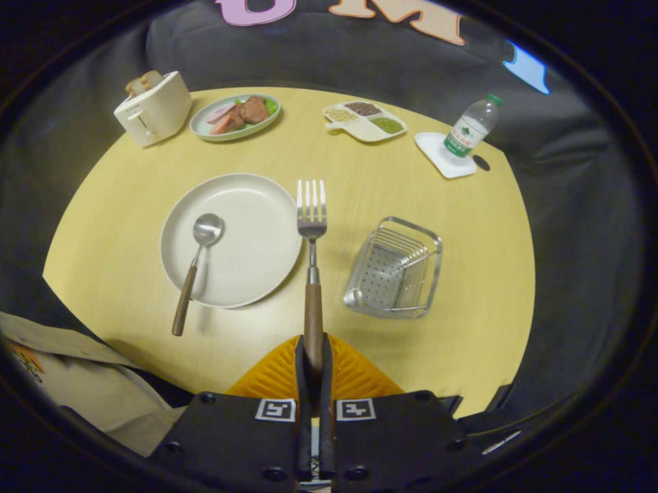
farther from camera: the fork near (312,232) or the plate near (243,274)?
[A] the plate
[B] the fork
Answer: [A] the plate
